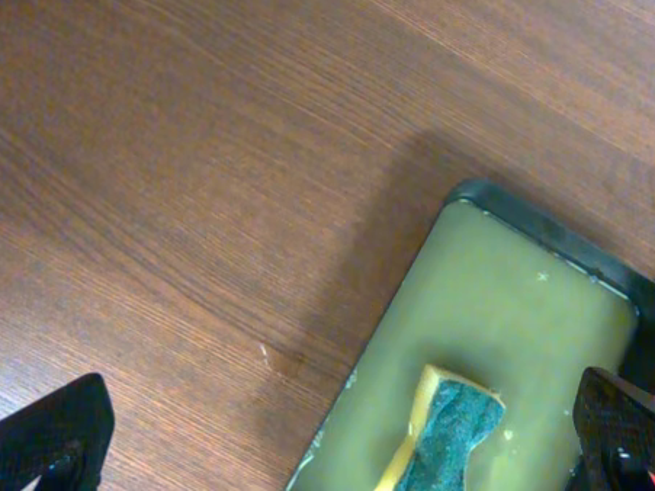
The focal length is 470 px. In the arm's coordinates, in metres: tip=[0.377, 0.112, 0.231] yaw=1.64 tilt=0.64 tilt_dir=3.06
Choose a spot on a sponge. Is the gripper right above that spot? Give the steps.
Sponge: at (456, 411)
Spot straight below the gripper: (308, 338)
Offset right in the picture ≈ 0.096 m
Offset up in the picture ≈ -0.045 m
Picture right, in the arm's axes = (cos(yaw), sin(yaw)) = (cos(1.64), sin(1.64)) = (-0.069, 0.998)
Picture up, in the arm's axes = (-sin(yaw), cos(yaw)) = (-0.998, -0.069)
Move = offset right × picture right + offset up × picture up = 0.096 × (-0.069, 0.998) + (-0.045) × (-0.998, -0.069) = (0.038, 0.099) m
Target = tip + move = (0.377, 0.112) + (0.038, 0.099) = (0.415, 0.211) m
Length of the move = √(0.038² + 0.099²) = 0.106 m
Lined up (within 0.02 m)? 0.106 ≥ 0.02, so no
